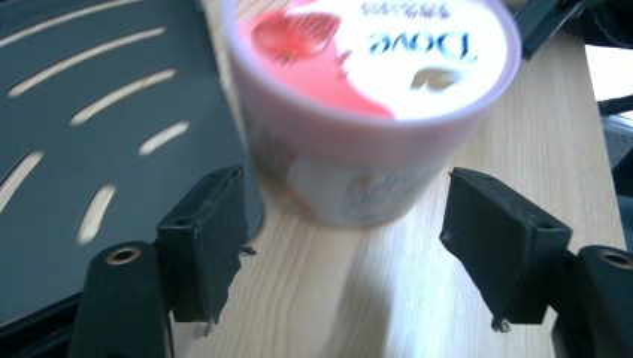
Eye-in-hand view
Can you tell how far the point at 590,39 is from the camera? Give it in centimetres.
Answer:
About 23.8 centimetres from the camera.
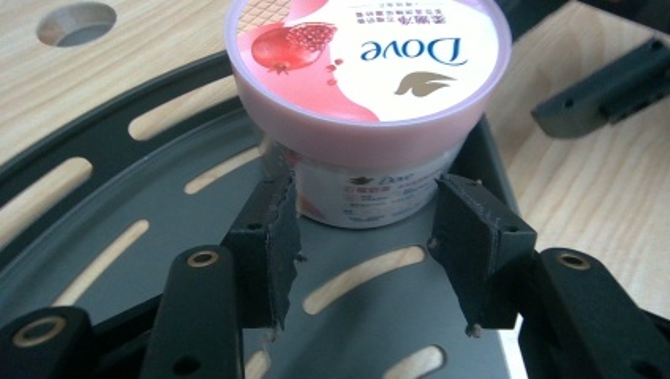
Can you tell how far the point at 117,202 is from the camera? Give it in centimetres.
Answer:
About 15.8 centimetres from the camera.
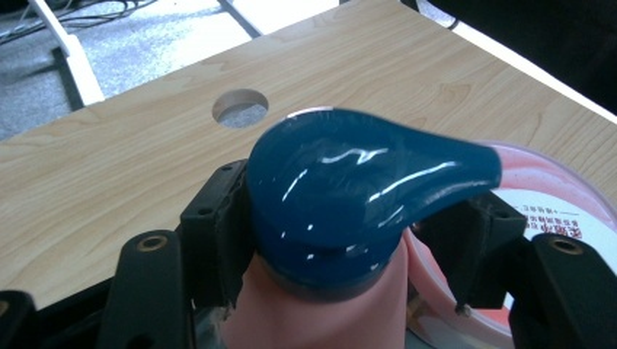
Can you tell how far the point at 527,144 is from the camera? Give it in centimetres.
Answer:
About 25.7 centimetres from the camera.
